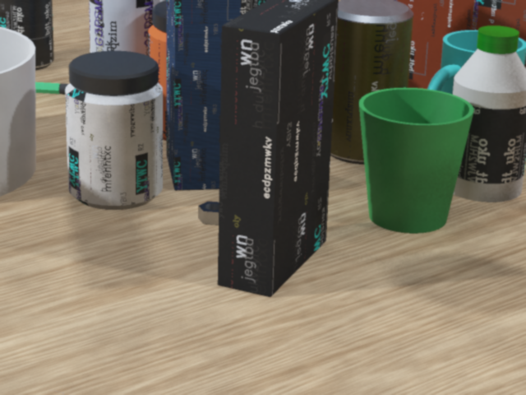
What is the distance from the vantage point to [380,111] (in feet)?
3.298

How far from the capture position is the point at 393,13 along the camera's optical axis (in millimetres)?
1066

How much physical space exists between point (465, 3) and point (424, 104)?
175 millimetres

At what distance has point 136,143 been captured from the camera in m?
0.985

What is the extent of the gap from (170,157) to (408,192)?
204 mm

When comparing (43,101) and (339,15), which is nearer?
(339,15)

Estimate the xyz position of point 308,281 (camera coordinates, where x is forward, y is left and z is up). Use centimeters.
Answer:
(90.6, -3.0, -5.5)

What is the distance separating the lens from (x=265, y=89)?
2.729 ft

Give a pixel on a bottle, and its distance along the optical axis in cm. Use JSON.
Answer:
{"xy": [493, 118], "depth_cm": 101.4}

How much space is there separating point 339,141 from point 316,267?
19.9cm

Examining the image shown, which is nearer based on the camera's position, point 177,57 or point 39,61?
point 177,57

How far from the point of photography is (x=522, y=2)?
44.16 inches

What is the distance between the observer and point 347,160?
110.2 centimetres

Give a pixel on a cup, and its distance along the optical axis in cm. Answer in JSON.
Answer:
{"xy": [412, 155], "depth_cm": 95.0}

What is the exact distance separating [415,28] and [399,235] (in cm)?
27.0

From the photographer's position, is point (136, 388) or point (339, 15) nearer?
point (136, 388)

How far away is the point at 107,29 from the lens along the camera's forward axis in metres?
1.149

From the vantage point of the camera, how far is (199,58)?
100.5 cm

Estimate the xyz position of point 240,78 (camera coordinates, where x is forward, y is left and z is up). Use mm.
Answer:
(836, 14, 72)
